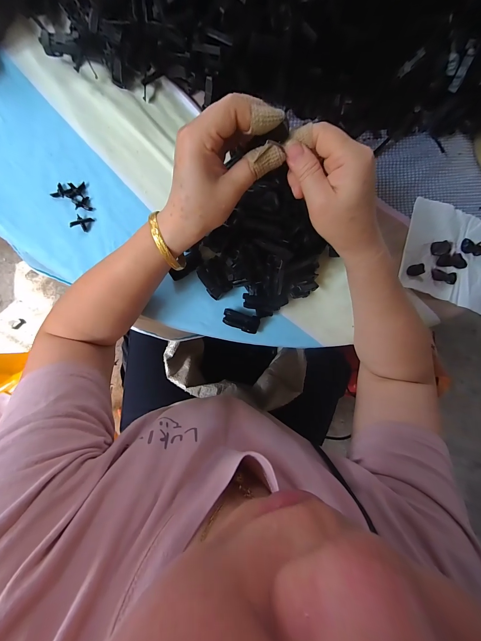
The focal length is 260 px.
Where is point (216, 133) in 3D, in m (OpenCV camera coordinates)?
(-0.017, -0.131, 0.181)

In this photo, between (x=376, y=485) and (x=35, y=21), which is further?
(x=35, y=21)

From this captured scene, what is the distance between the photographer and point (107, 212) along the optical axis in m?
0.333

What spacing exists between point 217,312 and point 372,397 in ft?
0.711

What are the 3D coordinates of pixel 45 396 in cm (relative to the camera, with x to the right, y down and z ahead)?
(-16.6, 6.5, 22.0)

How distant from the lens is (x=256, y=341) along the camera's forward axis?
0.336 meters

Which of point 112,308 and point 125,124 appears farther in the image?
point 125,124

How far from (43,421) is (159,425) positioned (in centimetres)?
10.0

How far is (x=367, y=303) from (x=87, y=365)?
30.1 cm

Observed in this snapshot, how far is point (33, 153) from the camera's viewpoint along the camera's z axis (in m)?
0.327

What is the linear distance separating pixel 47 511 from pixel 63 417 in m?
0.068

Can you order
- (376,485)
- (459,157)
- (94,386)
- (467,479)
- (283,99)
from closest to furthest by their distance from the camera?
(376,485), (94,386), (283,99), (459,157), (467,479)

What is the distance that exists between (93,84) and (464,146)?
0.538 m

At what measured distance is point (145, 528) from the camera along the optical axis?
0.176 metres

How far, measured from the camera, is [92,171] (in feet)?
1.095

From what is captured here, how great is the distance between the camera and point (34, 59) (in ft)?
1.106

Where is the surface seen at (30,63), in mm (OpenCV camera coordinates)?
(-274, -336, 338)

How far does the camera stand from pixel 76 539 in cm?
15.6

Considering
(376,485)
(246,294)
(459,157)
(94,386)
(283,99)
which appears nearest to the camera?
(376,485)

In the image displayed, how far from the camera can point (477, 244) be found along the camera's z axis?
14.91 inches

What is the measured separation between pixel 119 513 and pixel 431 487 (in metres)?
0.250

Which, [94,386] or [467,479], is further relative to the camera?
[467,479]

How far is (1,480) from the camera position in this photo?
0.535 ft
